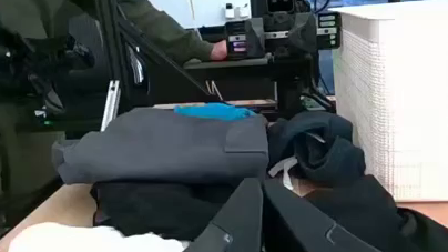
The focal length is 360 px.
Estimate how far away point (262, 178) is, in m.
0.432
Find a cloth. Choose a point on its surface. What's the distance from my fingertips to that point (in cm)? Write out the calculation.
Where the fingertips would meet: at (267, 194), depth ≈ 10.9 cm
Cloth: at (158, 145), depth ≈ 45.7 cm
Forward = object depth − fingertip depth = 45.7 − 10.9 = 34.8 cm
Right of the fingertips ≈ -10.4 cm
Down from the fingertips ≈ -0.1 cm
Total distance = √(forward² + right² + down²) = √(34.8² + (-10.4)² + (-0.1)²) = 36.3 cm
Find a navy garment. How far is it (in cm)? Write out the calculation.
Location: (311, 137)
Edge pixels: (317, 112), (317, 182)
Size in pixels = 182 − 112 = 70 px
True size ≈ 9.5 cm
Distance = focal length × true size / size in pixels = 360 × 9.5 / 70 = 48.9 cm
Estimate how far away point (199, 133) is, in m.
0.464
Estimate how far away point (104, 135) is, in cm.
48.8
